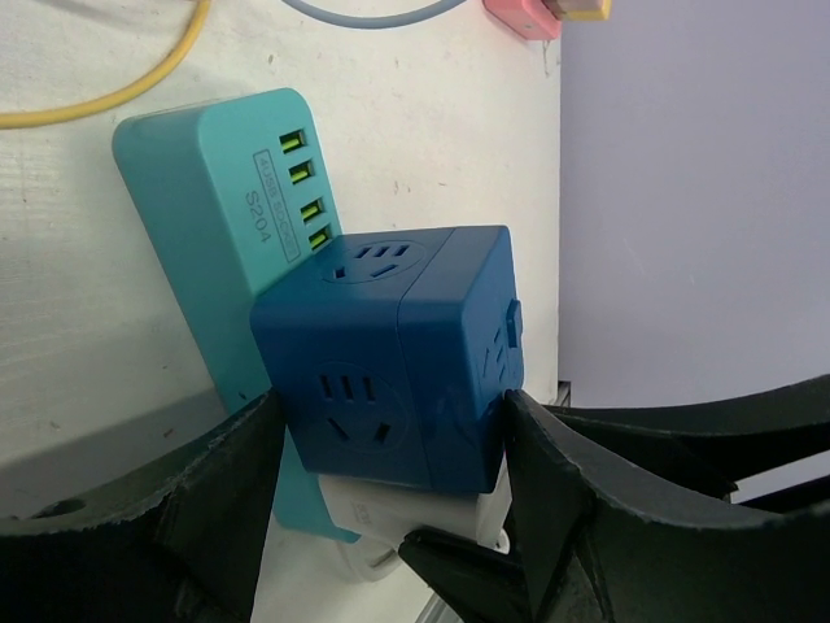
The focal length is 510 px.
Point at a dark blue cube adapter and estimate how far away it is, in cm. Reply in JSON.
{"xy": [391, 338], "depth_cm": 11.7}
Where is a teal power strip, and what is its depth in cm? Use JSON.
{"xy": [226, 178], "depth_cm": 12.6}
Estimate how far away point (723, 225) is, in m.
0.656
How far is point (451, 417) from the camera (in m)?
0.123
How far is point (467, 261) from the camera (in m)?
0.131
